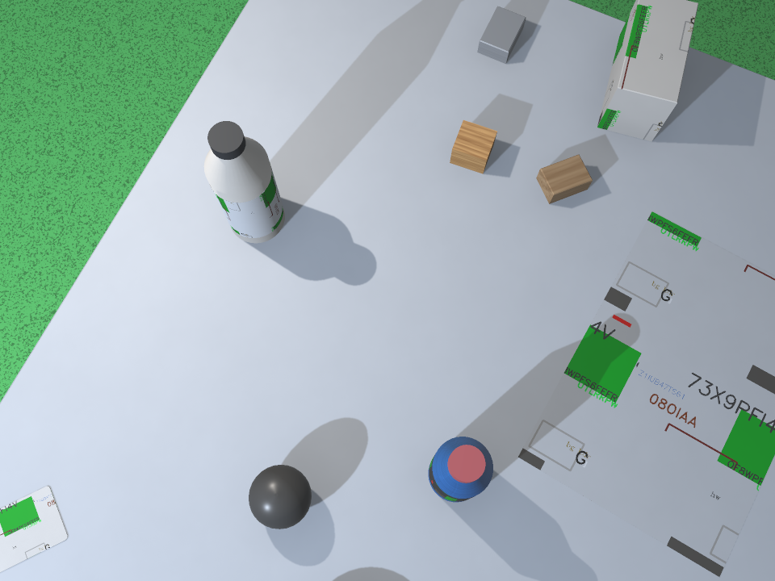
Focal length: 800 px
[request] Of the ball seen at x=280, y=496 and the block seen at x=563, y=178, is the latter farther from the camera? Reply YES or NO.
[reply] YES.
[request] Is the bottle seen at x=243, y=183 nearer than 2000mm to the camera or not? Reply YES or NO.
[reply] YES.
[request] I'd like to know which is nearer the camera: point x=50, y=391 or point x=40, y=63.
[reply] Point x=50, y=391, I think.
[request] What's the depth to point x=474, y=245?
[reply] Around 832mm.
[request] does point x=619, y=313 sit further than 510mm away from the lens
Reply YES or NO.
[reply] YES.
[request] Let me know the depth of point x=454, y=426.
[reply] 777mm, roughly.
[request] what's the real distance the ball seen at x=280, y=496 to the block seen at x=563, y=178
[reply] Close to 424mm.
